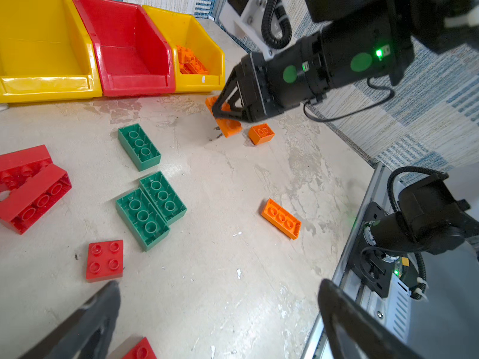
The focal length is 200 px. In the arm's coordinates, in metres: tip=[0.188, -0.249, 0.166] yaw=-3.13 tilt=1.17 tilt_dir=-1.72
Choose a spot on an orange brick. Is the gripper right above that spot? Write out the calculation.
Orange brick: at (274, 213)
Where the gripper would land: (164, 320)
Error right in the image ≈ 0.154 m
Error up in the image ≈ 0.136 m
Image right, in the arm's axes = (cos(yaw), sin(yaw)) = (cos(-3.13), sin(-3.13)) = (-1.000, -0.012)
Image up, in the arm's axes = (-sin(yaw), cos(yaw)) = (0.012, -1.000)
Move = error right × image right + error up × image up = 0.154 × (-1.000, -0.012) + 0.136 × (0.012, -1.000) = (-0.152, -0.138) m
New position = tip + move = (0.188, -0.249) + (-0.152, -0.138) = (0.036, -0.387) m
Length of the move = √((-0.152)² + (-0.138)²) = 0.205 m
Lined up (within 0.02 m)? 0.205 ≥ 0.02, so no
